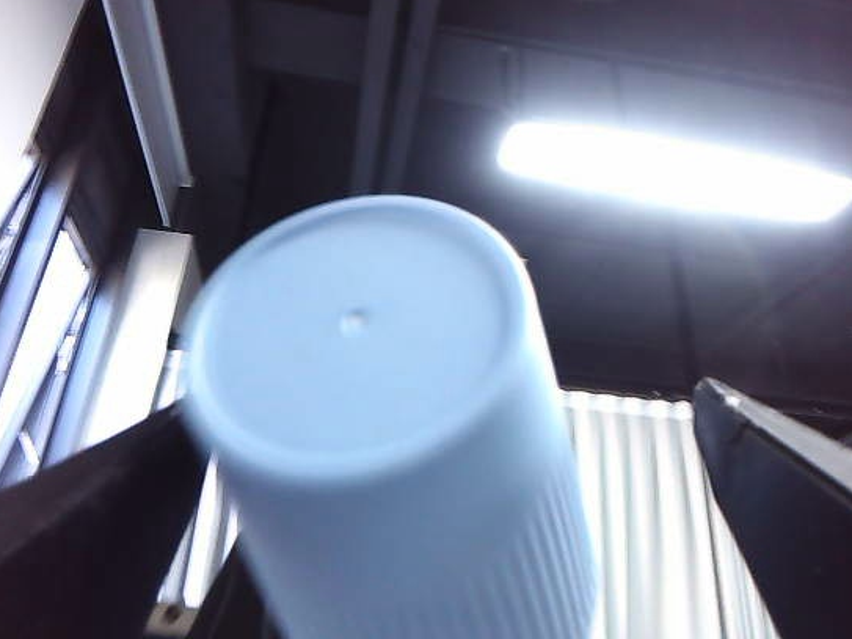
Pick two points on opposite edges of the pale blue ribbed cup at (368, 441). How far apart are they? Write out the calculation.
Real span ~ 4.7 cm
Edge pixels: (224, 475), (557, 398)
Apparent span = sqrt((557 - 224)**2 + (475 - 398)**2) = 342 px
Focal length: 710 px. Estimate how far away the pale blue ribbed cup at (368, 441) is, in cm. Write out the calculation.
Depth = focal length * real span / apparent span = 710 * 4.7 / 342 = 9.8 cm
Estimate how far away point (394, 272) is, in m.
0.107
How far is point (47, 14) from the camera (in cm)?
159.4
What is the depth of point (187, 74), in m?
2.574
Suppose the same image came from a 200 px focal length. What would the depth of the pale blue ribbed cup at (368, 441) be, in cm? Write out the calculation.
Depth = focal length * real span / apparent span = 200 * 4.7 / 342 = 2.7 cm
